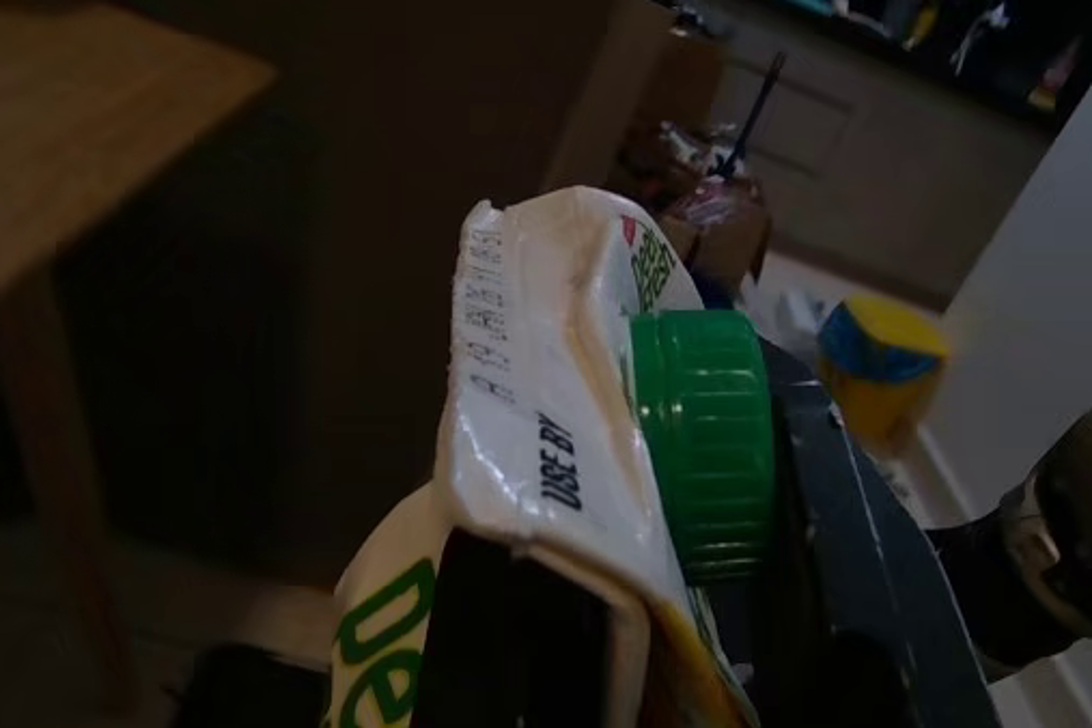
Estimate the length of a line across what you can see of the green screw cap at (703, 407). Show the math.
True size ≈ 2.5 cm
Edges: (693, 313), (722, 581)
Apparent size = √((722 − 693)² + (581 − 313)²) = 270 px
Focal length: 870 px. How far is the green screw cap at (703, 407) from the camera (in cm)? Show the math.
Distance = focal length × true size ÷ apparent size = 870 × 2.5 ÷ 270 = 8.1 cm
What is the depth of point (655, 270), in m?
0.107
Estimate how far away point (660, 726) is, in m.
0.067
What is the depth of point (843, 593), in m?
0.064
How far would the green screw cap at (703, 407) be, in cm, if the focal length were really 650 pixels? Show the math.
Distance = focal length × true size ÷ apparent size = 650 × 2.5 ÷ 270 = 6.0 cm
